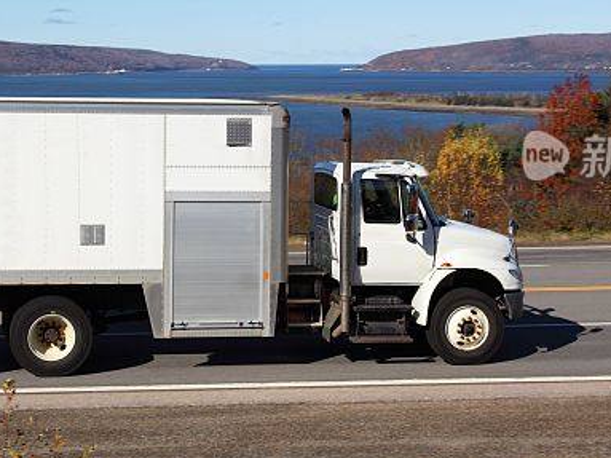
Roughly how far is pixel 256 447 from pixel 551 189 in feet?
152

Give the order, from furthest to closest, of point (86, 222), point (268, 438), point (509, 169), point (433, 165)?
point (509, 169)
point (433, 165)
point (86, 222)
point (268, 438)

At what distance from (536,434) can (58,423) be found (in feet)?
16.6

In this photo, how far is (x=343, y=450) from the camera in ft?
38.1

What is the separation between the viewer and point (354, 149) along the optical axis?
174 ft

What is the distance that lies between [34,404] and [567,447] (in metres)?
5.90

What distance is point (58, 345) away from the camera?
47.8 ft

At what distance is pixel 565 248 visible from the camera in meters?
28.9

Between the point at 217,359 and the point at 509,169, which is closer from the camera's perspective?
the point at 217,359

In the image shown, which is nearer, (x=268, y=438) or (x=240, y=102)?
(x=268, y=438)

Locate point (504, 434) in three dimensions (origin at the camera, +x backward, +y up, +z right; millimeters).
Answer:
(-12193, -2120, 2053)

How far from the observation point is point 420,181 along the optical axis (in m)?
15.4

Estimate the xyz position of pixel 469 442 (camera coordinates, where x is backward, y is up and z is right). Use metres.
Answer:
(-11.89, -2.15, 1.65)

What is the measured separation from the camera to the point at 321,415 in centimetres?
1289

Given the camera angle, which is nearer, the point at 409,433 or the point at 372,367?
the point at 409,433

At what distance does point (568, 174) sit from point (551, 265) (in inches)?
1673

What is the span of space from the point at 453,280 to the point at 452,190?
2561 cm

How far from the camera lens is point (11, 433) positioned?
469 inches

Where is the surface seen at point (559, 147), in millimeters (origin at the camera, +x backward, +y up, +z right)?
(-70671, 4976, 15380)

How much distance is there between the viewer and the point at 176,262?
14.3 metres

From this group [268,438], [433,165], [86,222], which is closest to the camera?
[268,438]

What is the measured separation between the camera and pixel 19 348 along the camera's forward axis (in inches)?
567

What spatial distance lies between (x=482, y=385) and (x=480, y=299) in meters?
1.38
